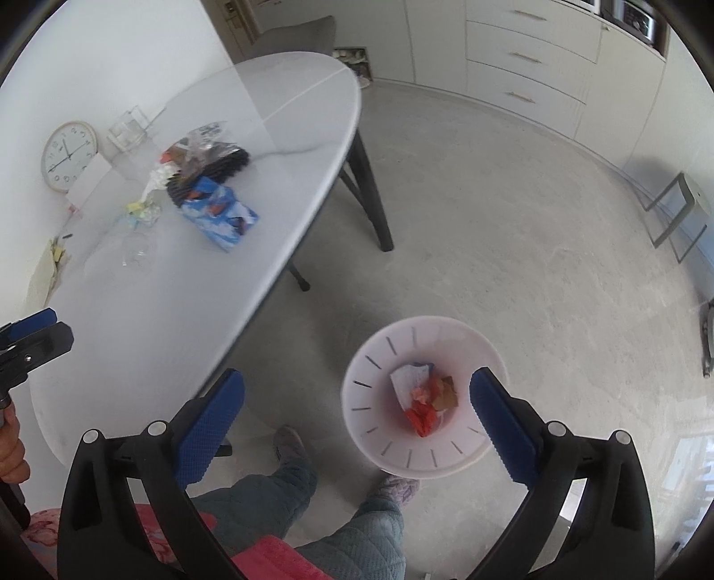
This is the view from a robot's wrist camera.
Operator: distance camera point (271, 341)
[mm]
Robot: 1023 mm
Operator: How far away from the viewer does point (166, 242) sit, in mm?
Robot: 289 mm
Operator: Tell me the distance from the camera to point (308, 246). [mm]
Robot: 1163 mm
Operator: How far does point (230, 483) lie from the point of view of this shot, in mm?
Robot: 825 mm
Operator: Determine the distance from point (271, 341) to point (308, 246). [mm]
Robot: 431 mm
Operator: quick check: point (422, 359) or point (513, 99) closer to cam?
Robot: point (422, 359)
